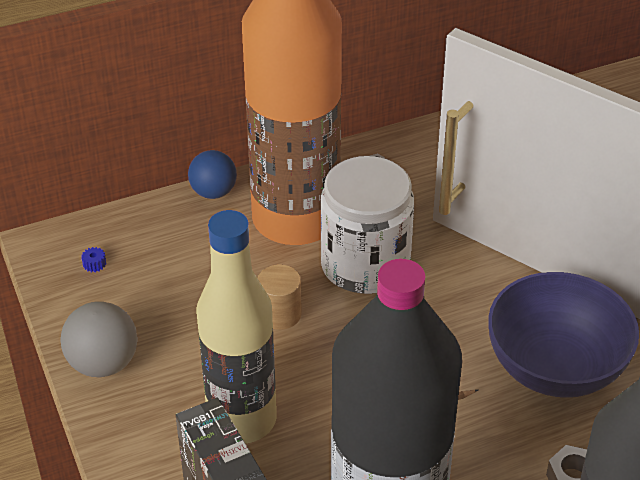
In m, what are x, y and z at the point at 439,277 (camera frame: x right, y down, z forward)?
(0.114, 0.036, 1.282)

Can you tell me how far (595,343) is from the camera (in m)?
1.21

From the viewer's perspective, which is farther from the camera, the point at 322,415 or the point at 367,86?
the point at 367,86

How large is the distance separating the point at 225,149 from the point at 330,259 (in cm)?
33.0

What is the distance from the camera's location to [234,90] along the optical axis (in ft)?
4.86

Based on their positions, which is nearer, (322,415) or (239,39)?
(322,415)

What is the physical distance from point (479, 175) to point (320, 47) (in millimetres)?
207

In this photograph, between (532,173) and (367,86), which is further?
(367,86)

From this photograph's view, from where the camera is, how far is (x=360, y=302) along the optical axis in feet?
4.13

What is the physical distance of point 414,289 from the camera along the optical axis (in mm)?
845

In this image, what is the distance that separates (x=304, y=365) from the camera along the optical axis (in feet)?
3.95

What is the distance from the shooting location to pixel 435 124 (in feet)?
4.74

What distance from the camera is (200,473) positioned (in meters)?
1.04

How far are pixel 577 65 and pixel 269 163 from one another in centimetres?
58.1

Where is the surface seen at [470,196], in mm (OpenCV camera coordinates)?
(143, -41, 1280)

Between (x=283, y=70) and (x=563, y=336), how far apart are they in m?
0.35

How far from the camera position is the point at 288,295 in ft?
3.96
